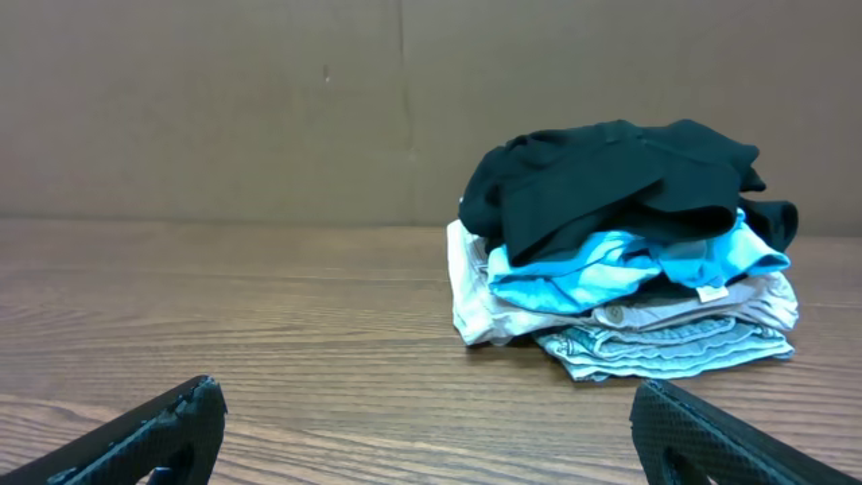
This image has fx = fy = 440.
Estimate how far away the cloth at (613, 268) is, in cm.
32.3
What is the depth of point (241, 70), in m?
0.57
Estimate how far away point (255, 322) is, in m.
0.45
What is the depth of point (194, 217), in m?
0.71
